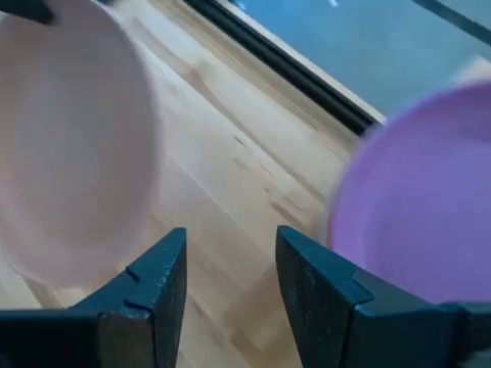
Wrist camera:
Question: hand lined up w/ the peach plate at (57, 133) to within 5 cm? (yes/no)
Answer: No

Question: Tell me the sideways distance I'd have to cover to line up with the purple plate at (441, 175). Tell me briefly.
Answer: Just about 12.4 cm right.

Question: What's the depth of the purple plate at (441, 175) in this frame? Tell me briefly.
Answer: 18.4 cm from the camera.

